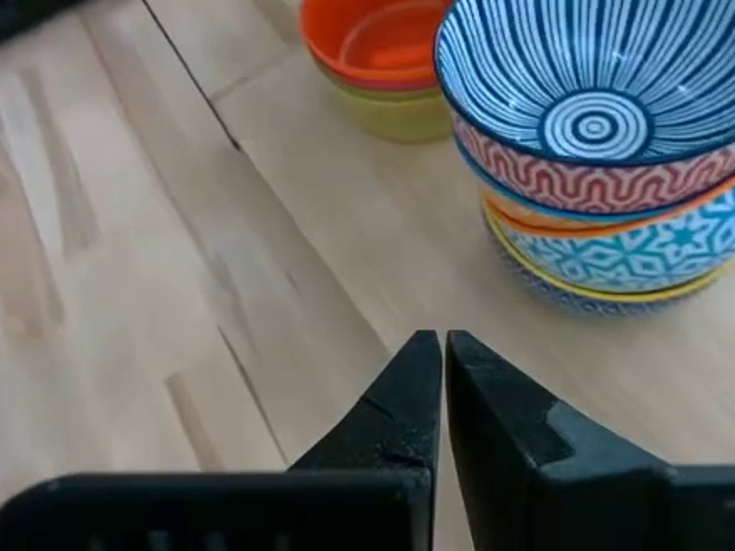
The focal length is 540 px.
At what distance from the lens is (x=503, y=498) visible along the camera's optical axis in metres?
0.071

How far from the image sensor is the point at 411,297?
28.6 centimetres

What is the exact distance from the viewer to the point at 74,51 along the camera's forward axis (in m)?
0.514

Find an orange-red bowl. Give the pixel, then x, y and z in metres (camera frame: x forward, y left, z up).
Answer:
(375, 29), at (0.340, -0.006, 0.155)

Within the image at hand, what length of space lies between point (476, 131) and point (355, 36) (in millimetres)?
196

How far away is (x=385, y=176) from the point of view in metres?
0.324

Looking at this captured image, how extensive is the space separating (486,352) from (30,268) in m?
0.410

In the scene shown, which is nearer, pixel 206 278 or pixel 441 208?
pixel 441 208

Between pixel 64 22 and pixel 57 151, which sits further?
pixel 64 22

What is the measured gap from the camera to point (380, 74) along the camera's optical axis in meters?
0.276

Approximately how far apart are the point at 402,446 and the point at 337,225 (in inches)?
10.16

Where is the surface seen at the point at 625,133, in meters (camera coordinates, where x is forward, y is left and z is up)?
(0.209, -0.102, 0.056)

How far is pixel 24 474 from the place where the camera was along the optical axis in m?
0.336

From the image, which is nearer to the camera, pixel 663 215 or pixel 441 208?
pixel 663 215

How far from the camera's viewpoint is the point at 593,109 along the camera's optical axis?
0.712 feet

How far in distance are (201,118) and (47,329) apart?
0.630ft

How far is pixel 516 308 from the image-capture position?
27.2cm

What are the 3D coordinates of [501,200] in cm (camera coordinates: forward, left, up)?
(20.4, -5.1, 2.9)
